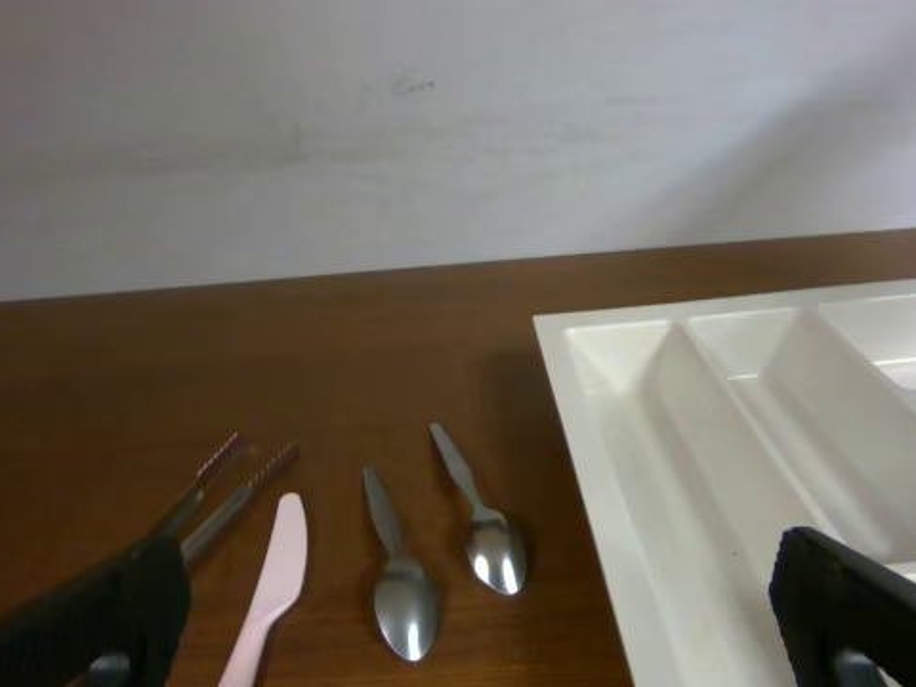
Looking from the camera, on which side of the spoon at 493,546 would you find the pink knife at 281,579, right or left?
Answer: left
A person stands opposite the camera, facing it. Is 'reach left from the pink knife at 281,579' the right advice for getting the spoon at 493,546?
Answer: yes
